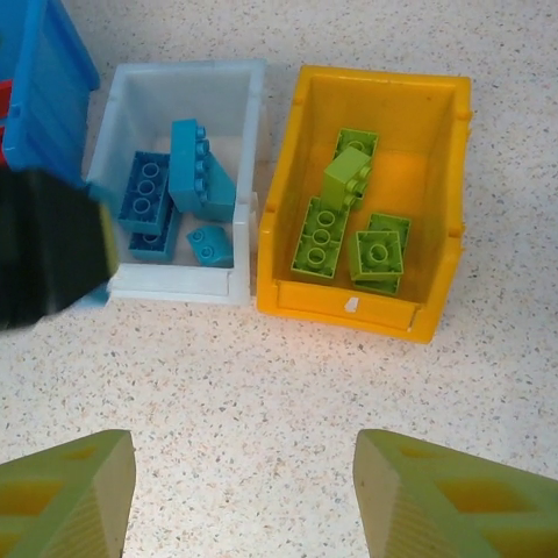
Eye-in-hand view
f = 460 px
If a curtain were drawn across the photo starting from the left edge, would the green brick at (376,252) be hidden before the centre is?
no
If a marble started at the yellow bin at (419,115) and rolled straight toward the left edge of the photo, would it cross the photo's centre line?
yes
